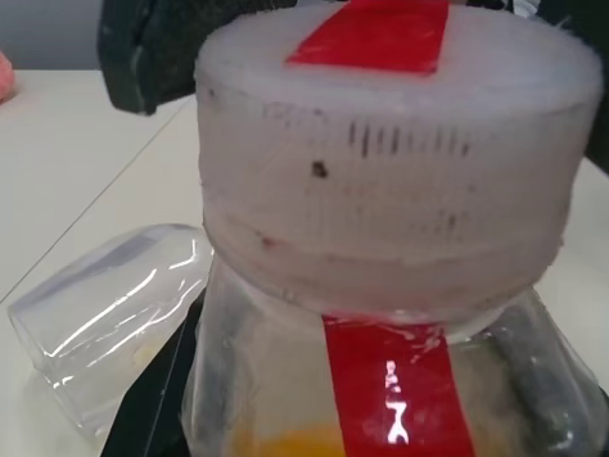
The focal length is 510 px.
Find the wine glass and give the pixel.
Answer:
(111, 319)

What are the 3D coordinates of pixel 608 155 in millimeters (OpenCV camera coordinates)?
(34, -8, 58)

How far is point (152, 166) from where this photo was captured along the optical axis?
0.41 m

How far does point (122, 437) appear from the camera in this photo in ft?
0.20

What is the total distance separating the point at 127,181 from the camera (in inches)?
15.38

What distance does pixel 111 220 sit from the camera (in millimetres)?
345

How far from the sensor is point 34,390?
22.4 cm

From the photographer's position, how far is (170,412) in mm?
62

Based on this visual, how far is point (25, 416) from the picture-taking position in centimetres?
21.4

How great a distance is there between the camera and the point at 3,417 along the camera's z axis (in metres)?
0.21

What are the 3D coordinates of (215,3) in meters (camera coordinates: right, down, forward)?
(-0.011, -0.027, 0.061)
